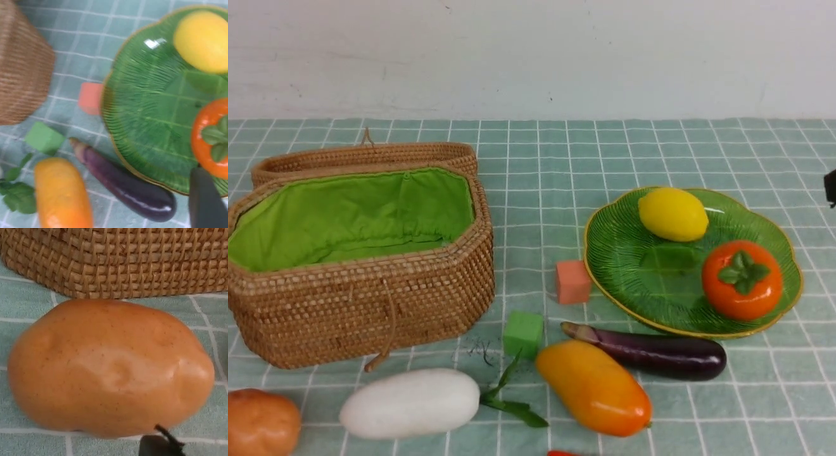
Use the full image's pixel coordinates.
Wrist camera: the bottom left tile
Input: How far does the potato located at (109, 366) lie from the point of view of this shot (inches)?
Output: 8.2 in
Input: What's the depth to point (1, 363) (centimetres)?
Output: 26.8 cm
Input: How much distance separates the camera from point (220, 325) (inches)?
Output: 13.2 in
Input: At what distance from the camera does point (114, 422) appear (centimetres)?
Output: 21.9 cm
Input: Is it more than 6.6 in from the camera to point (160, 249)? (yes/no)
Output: yes
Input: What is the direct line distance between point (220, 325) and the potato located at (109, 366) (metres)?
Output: 0.146 m
